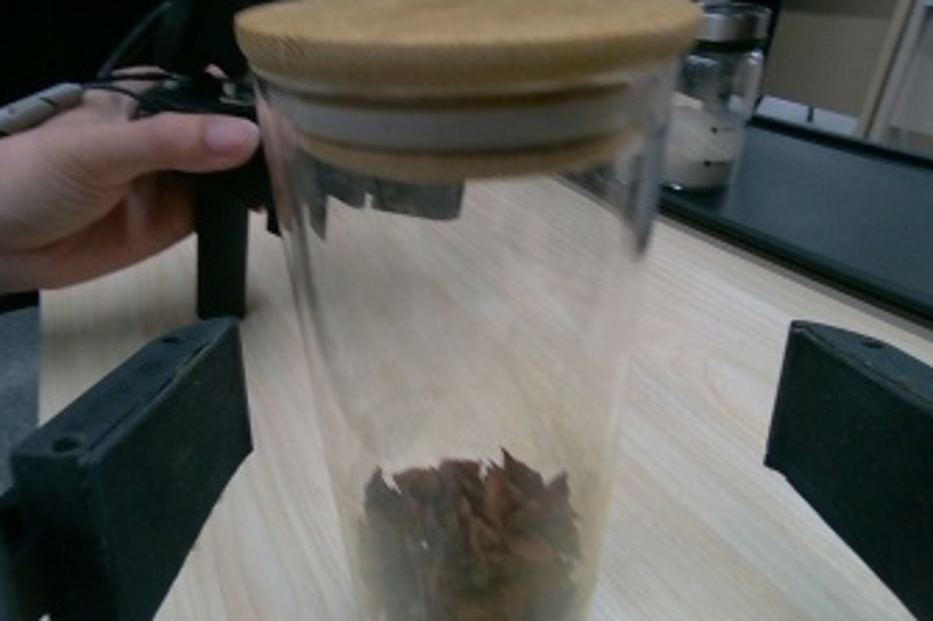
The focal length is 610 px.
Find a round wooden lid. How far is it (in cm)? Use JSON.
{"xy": [477, 57], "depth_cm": 6.8}
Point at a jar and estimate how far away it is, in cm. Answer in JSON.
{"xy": [466, 101], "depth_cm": 7.2}
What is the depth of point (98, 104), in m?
0.232
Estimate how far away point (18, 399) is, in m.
1.124
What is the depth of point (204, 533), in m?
0.197
